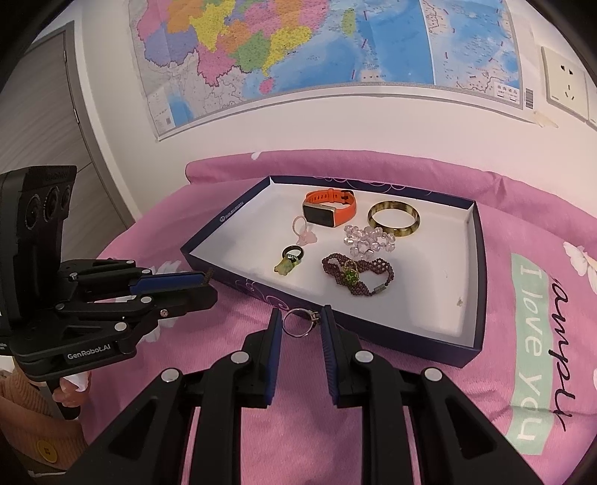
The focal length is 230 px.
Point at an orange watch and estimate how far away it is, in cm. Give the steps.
Pixel: (320, 214)
Opposite edges: (302, 207), (356, 207)
Apparent span = 356 - 302 = 54 px
True span ≈ 6.2 cm
Distance from the camera = focal length · true span / apparent span = 230 · 6.2 / 54 = 26.4 cm
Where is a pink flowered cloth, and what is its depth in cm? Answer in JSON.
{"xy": [303, 440], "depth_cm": 11.1}
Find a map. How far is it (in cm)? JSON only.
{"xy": [185, 86], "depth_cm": 39.0}
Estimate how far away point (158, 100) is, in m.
0.461
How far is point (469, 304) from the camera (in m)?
0.149
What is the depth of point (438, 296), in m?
0.166
